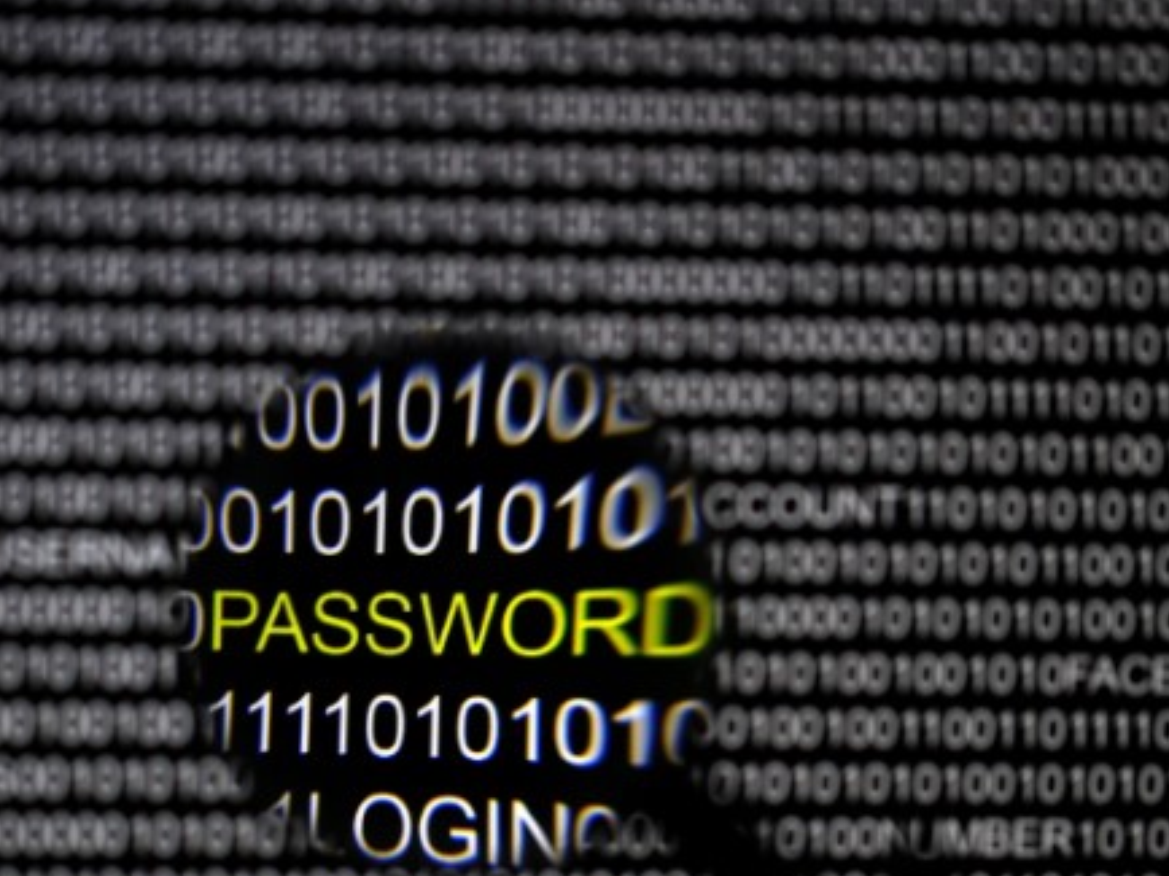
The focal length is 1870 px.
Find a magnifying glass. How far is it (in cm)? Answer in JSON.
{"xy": [451, 607], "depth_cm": 16.1}
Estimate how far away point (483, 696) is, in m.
0.16
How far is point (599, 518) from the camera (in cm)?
16.1
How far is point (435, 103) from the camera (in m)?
0.16
